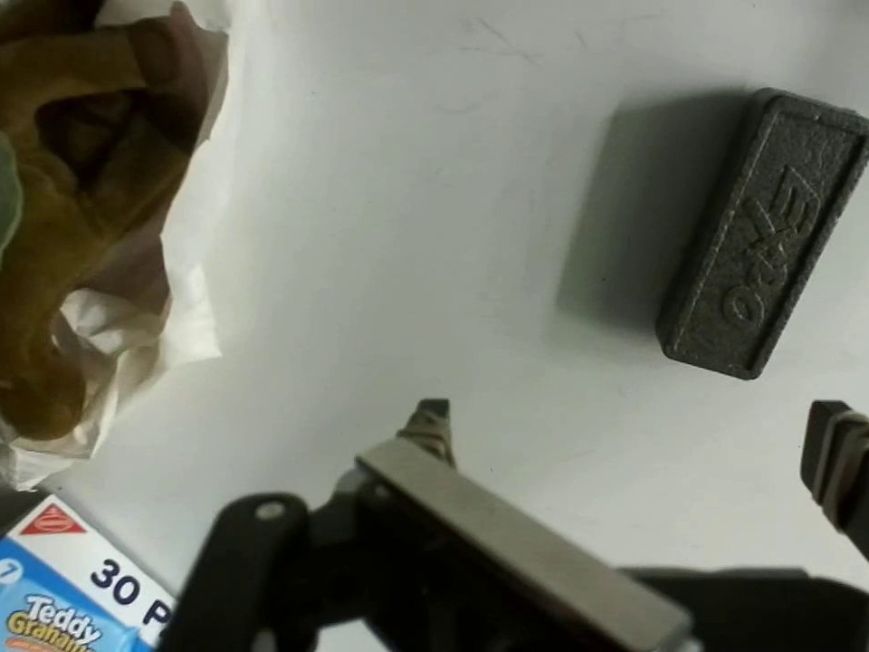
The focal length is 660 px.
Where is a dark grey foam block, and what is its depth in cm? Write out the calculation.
Position in the image: (805, 141)
Opposite edges: (698, 365), (822, 104)
Apparent span = √((822 − 698)² + (365 − 104)²) = 289 px
Real span ≈ 12.5 cm
Distance = focal length × real span ÷ apparent span = 660 × 12.5 ÷ 289 = 28.5 cm
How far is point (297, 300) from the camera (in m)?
0.369
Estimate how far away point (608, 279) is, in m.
0.343
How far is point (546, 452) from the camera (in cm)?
38.9
